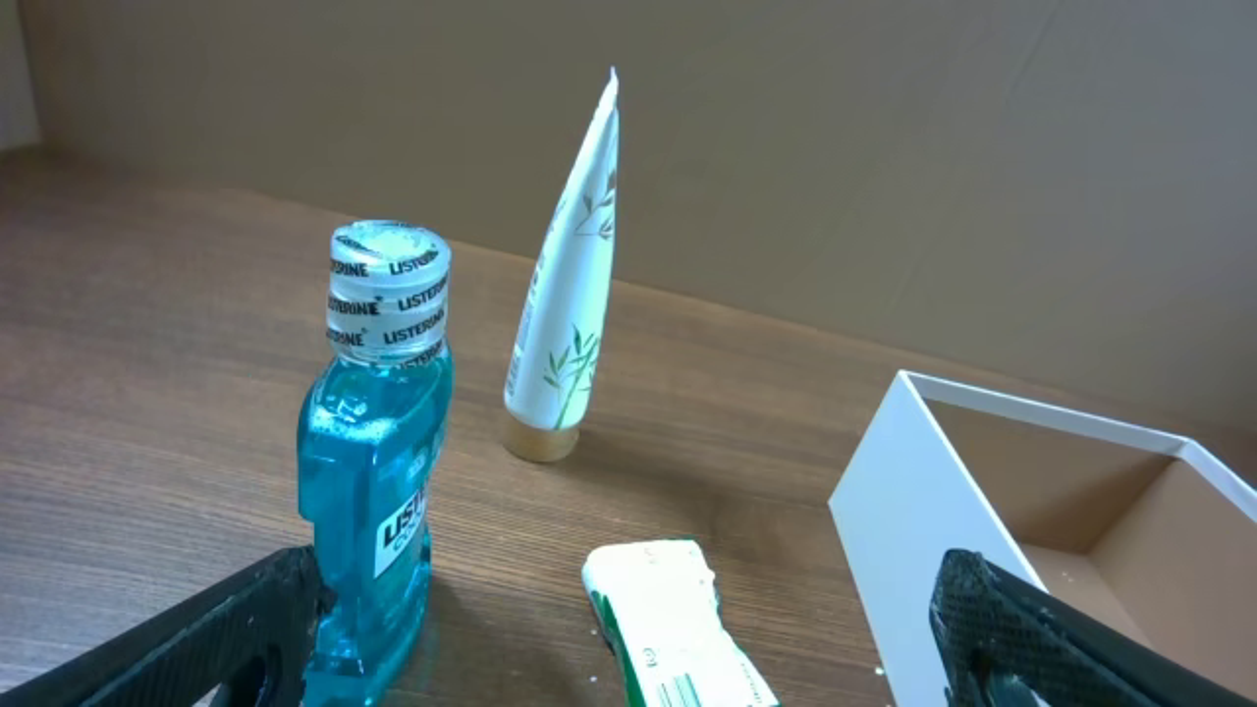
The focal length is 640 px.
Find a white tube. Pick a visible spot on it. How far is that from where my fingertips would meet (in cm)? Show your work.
Where the fingertips would meet: at (623, 580), depth ≈ 9.5 cm
White tube: at (570, 275), depth ≈ 31.4 cm
Forward = object depth - fingertip depth = 31.4 - 9.5 = 21.9 cm
Right of the fingertips ≈ -2.8 cm
Down from the fingertips ≈ -7.3 cm
Total distance = √(forward² + right² + down²) = √(21.9² + (-2.8)² + (-7.3)²) = 23.3 cm
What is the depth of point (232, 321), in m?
0.418
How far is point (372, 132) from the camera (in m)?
0.564
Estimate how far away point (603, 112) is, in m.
0.296
